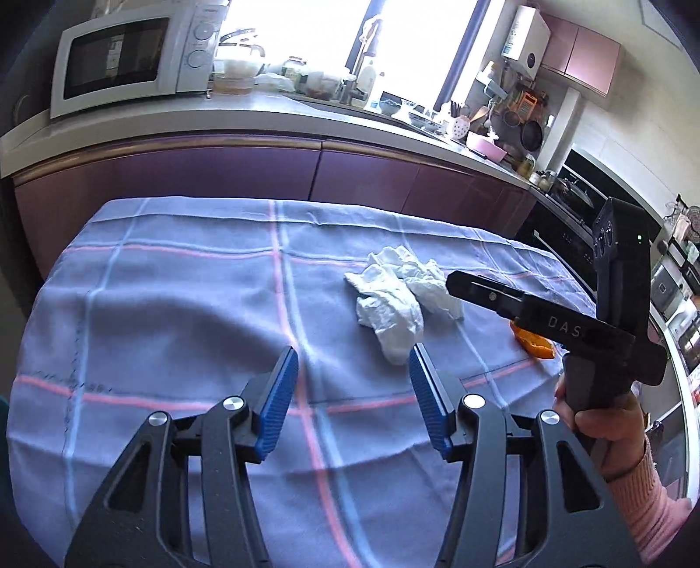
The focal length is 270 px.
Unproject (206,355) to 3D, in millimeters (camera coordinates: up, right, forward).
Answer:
(-46, -93, 149)

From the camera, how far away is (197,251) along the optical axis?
211 millimetres

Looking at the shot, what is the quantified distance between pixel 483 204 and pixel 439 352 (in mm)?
1113

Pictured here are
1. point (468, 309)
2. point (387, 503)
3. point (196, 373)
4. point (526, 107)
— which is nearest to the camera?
point (387, 503)

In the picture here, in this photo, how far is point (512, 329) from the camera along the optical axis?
0.281 metres

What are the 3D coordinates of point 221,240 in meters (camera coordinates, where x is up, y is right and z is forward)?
(0.040, -0.125, 0.232)

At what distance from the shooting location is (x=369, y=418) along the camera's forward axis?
160 mm

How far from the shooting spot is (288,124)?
0.459m

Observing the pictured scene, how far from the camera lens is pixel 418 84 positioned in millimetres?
1208

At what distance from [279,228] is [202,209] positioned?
91 mm

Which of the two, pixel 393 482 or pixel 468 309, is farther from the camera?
pixel 468 309

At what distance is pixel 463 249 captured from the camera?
1.243 ft

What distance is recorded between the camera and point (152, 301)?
152 mm

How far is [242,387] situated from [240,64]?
0.781 metres

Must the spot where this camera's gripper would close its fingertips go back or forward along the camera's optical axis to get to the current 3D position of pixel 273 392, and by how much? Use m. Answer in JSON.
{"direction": "back", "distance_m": 0.043}

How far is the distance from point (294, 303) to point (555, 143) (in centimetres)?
217.6

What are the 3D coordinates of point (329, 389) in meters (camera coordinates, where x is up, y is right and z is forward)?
(-0.069, -0.015, 0.166)

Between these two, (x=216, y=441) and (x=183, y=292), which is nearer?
(x=216, y=441)

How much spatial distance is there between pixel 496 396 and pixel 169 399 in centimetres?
25.2

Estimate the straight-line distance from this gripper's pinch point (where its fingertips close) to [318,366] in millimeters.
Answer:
54

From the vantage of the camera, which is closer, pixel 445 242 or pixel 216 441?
pixel 216 441

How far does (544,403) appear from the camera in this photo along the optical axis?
208mm

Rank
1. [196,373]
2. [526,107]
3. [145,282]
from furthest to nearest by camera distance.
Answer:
[526,107]
[145,282]
[196,373]

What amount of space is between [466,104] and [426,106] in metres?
0.250

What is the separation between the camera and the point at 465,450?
63mm

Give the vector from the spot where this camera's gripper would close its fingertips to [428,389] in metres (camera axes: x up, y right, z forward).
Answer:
(-0.004, 0.028, -0.039)

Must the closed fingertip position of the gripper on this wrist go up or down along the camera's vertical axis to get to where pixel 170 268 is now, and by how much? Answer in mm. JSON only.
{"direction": "up", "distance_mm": 47}
